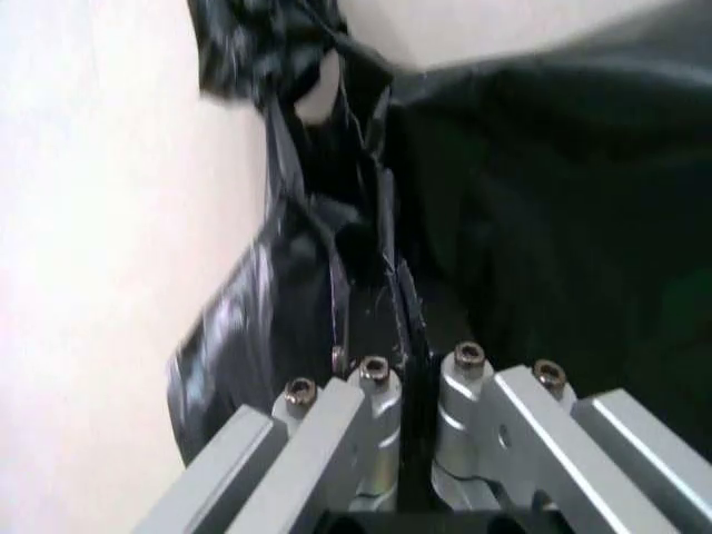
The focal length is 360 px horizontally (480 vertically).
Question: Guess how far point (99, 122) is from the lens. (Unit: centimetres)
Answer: That's 21.1 cm.

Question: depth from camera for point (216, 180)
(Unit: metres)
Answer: It's about 0.198 m away.

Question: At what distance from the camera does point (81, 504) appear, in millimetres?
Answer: Point (81, 504) sits about 334 mm away.

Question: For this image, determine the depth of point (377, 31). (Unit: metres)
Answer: Point (377, 31) sits about 0.156 m away.

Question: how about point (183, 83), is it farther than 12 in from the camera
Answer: No

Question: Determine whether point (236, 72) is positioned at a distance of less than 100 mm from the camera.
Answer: No

